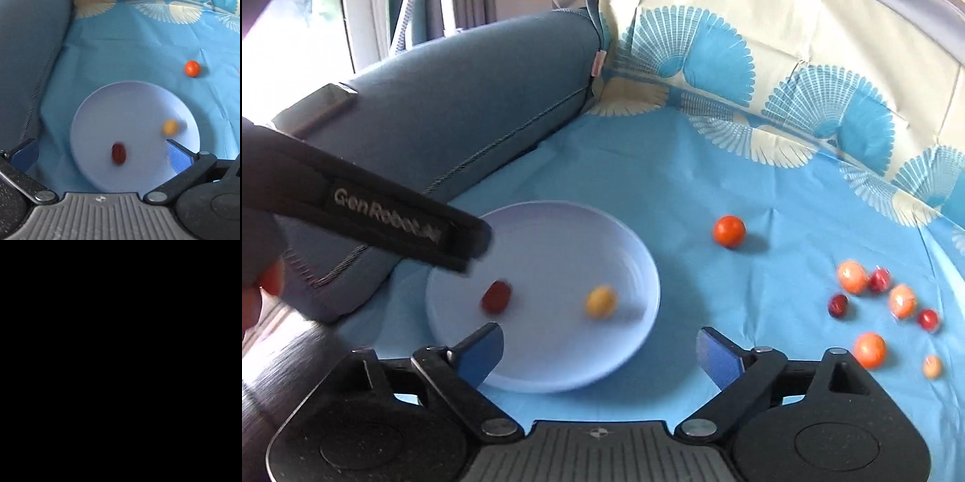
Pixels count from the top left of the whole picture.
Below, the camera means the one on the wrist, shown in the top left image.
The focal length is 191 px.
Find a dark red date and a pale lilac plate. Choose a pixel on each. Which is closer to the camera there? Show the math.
Dark red date: at (119, 153), depth ≈ 25.8 cm
Pale lilac plate: at (120, 102), depth ≈ 32.1 cm
Compare the depths: 25.8 < 32.1
Closer: dark red date
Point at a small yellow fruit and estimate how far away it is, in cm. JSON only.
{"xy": [170, 127], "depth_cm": 28.7}
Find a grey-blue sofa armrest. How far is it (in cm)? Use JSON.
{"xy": [0, 56], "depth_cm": 22.0}
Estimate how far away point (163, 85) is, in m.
0.36
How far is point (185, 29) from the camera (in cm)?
48.7
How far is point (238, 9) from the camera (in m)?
0.53
